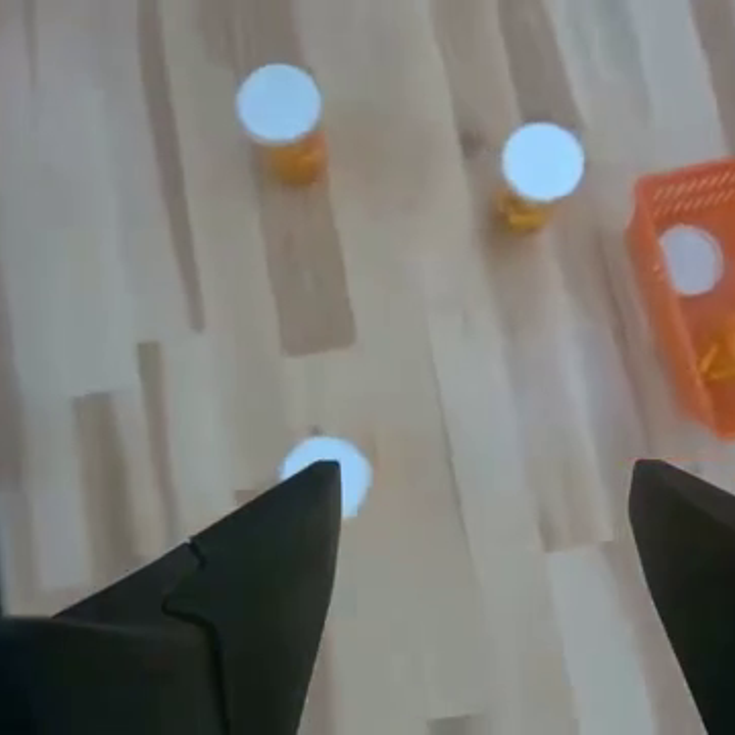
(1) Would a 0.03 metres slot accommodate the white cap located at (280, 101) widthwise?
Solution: no
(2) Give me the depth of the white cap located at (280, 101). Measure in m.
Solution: 0.360
